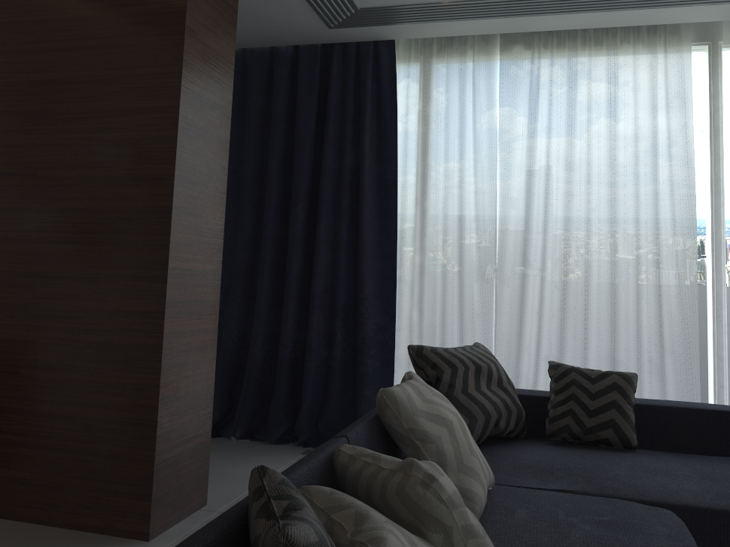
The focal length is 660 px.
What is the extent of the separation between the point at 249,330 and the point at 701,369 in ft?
8.90

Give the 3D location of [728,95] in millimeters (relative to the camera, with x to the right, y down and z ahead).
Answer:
(2151, -1051, 3834)

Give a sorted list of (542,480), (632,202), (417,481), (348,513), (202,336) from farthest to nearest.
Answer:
(632,202) → (202,336) → (542,480) → (417,481) → (348,513)

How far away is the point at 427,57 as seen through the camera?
4.12 m

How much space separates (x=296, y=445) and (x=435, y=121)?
2.19 m

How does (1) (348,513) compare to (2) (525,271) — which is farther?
(2) (525,271)

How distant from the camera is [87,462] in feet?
8.94

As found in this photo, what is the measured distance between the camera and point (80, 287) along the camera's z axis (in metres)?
2.76

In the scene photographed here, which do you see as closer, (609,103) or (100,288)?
(100,288)

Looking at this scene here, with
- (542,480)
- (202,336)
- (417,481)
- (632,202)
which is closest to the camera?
(417,481)

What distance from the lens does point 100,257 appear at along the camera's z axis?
108 inches

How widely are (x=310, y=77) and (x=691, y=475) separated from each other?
121 inches

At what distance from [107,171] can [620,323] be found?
283 cm

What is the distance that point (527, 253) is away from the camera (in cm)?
391

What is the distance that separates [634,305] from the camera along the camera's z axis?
380 centimetres

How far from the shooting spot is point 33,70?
9.39 feet

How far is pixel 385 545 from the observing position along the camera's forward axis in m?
1.08

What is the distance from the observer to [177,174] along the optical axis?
268 centimetres

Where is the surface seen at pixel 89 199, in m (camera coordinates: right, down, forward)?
(-1.15, -0.31, 2.76)

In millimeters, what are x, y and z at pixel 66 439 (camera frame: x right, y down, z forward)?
(-1199, 664, 2754)

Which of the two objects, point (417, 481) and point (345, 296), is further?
point (345, 296)

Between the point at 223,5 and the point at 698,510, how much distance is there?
2785 millimetres

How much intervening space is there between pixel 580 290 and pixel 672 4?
164 centimetres
